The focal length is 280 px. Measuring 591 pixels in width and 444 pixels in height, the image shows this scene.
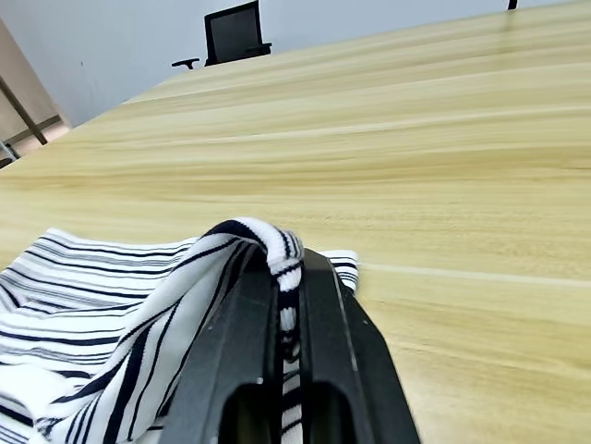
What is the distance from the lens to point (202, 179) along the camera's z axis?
0.31m

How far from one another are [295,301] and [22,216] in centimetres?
44.2

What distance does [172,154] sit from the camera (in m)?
0.39

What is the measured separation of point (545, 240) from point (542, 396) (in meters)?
0.09

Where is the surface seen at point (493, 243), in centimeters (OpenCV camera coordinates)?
(11.5, 0.2, 16.0)

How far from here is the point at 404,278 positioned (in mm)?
156

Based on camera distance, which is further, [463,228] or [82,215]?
[82,215]

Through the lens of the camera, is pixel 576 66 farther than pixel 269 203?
Yes

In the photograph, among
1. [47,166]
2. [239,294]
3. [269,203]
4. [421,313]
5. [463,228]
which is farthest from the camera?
[47,166]

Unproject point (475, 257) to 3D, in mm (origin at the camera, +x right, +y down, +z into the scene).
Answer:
(102, 10, 157)

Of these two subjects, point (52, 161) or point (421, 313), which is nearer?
point (421, 313)

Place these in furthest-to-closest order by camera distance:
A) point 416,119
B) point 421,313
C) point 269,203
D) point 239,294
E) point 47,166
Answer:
point 47,166 > point 416,119 > point 269,203 > point 421,313 > point 239,294

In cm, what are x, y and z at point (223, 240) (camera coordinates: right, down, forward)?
(-2.0, 0.0, 8.0)

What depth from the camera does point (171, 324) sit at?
0.289ft

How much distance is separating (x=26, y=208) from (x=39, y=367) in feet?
1.04

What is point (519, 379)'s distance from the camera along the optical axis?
11.0cm

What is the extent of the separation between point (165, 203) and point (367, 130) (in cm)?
22.7

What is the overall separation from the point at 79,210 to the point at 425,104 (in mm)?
413

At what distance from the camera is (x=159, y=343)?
0.298 feet

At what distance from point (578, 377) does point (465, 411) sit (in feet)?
0.15

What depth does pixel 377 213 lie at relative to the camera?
0.663 ft

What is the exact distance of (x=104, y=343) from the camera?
0.16 m

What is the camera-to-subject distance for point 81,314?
7.08 inches
